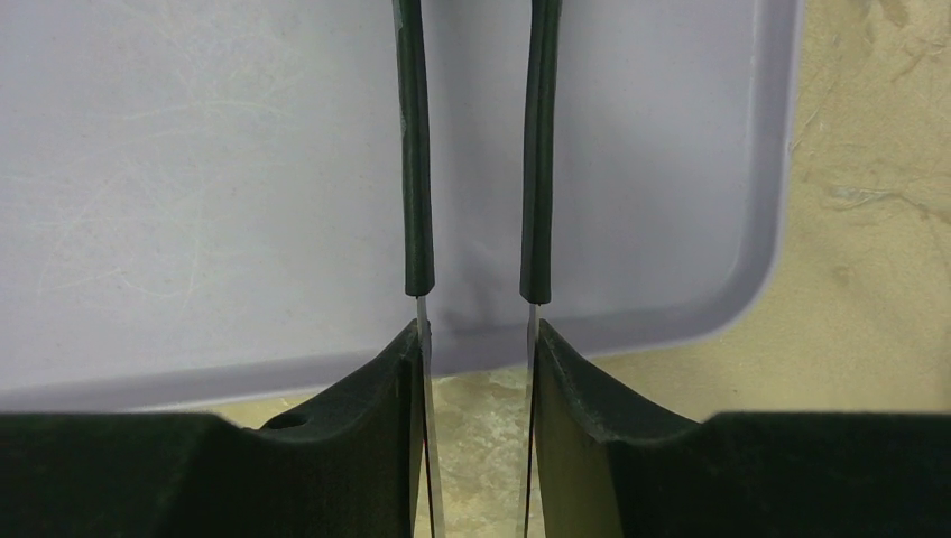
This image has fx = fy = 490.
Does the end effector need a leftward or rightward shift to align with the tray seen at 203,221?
Left.
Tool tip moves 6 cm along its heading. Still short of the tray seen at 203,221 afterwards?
Nope.
